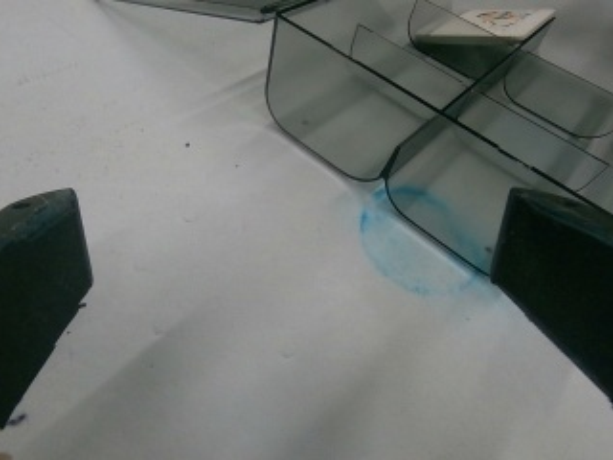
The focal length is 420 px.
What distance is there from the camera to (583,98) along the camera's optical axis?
10.02 inches

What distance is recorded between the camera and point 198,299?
122mm

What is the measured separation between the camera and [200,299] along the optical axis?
122 millimetres

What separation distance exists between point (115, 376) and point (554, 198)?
108 millimetres

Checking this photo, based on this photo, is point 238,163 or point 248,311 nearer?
point 248,311

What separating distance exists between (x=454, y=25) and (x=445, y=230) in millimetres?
139

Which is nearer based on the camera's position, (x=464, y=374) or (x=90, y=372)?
(x=90, y=372)

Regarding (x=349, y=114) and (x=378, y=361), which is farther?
(x=349, y=114)

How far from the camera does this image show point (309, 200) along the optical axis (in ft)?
0.515

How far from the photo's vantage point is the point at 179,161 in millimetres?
153

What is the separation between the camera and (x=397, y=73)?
22.6 cm

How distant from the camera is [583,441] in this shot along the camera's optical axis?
126 mm

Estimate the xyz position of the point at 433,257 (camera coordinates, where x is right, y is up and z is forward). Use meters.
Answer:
(0.046, -0.010, 0.155)

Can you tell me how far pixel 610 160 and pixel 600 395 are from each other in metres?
0.131

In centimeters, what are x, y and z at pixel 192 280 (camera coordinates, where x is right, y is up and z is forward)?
(-3.5, -1.6, 12.5)

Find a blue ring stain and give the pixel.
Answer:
(410, 246)

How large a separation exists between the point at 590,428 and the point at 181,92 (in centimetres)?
18.9

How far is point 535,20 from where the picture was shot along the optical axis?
0.766 feet
